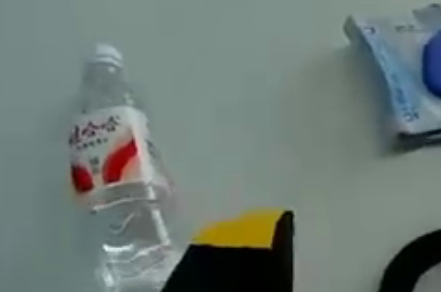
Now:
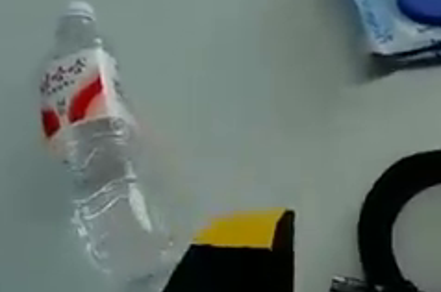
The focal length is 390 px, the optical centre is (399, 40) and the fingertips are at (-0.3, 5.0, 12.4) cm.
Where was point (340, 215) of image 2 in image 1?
[361, 282]
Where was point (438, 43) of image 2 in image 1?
out of view
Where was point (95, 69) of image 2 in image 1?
[128, 129]
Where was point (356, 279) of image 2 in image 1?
out of view
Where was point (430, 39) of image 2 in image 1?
out of view
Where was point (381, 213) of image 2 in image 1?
[400, 283]
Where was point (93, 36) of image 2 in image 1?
[122, 88]
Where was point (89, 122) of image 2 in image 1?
[124, 185]
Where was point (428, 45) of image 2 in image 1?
out of view
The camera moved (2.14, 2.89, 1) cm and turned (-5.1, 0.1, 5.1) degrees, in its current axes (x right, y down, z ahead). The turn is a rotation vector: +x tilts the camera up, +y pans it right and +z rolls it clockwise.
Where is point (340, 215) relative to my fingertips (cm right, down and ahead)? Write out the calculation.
Match in image 1: (361, 282)
Lens distortion: too large to triangulate
Depth by eye: about 19.0 cm
Right of the camera: about -3.2 cm
Down from the camera: about 9.3 cm
Offset = (right, down, depth) - fingertips = (-3.2, 9.3, 19.0) - (-0.3, 5.0, 12.4) = (-2.9, 4.3, 6.6) cm
Between the fingers? no
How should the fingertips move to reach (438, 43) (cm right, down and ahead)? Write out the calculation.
Match in image 1: out of view, so can't triangulate
Depth by eye: about 26.9 cm
Right of the camera = (x - centre x) * depth / focal length = (438 - 399) * 26.9 / 390 = 2.7 cm
Down from the camera = (y - centre y) * depth / focal length = (43 - 40) * 26.9 / 390 = 0.2 cm
Offset = (right, down, depth) - fingertips = (2.7, 0.2, 26.9) - (-0.3, 5.0, 12.4) = (3.0, -4.8, 14.5) cm
Between the fingers? no
